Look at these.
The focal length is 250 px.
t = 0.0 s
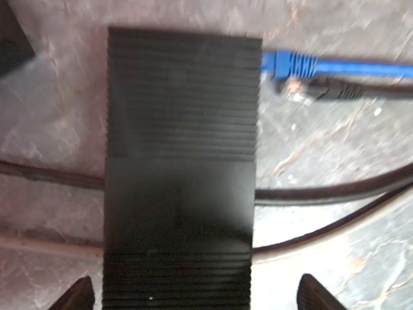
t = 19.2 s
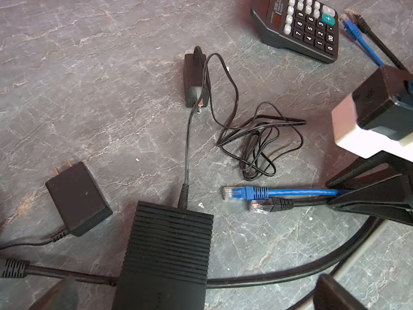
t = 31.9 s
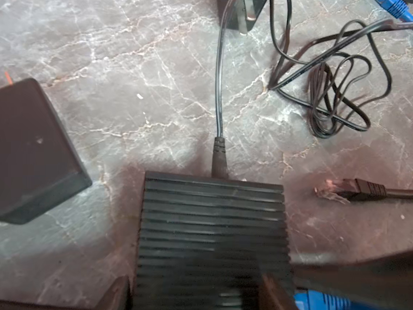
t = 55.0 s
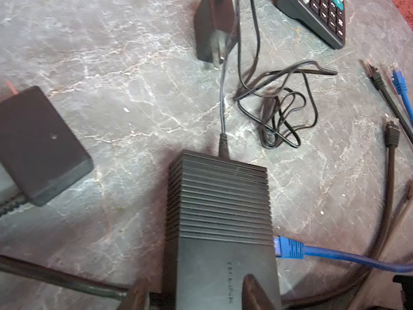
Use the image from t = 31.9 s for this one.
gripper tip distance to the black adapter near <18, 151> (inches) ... 3.4
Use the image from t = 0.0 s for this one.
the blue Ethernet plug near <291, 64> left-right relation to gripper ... right
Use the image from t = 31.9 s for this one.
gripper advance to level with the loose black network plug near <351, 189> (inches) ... 2.3
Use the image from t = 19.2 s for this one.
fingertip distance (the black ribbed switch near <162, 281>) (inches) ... 4.1
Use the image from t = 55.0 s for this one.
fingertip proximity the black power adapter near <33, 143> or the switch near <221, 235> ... switch
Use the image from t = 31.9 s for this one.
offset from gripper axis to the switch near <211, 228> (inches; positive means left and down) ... (-0.3, -0.6)
